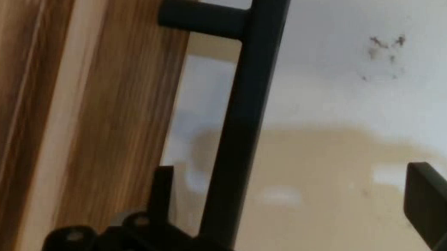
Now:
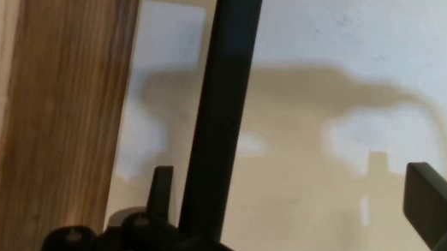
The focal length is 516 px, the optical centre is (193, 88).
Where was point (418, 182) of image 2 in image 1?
on the gripper
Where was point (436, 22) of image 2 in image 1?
out of view
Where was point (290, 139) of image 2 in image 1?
out of view
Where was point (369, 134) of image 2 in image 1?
out of view
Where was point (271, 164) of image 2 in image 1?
out of view
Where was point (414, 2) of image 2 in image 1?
out of view
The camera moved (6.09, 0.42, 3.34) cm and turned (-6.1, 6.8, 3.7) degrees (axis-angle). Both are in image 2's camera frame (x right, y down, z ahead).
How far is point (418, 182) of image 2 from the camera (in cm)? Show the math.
Same point in image 1: it moves with the camera, so can't triangulate
Estimated depth ≈ 16.2 cm
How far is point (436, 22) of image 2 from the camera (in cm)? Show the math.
Same point in image 1: out of view, so can't triangulate
Estimated depth ≈ 23.0 cm
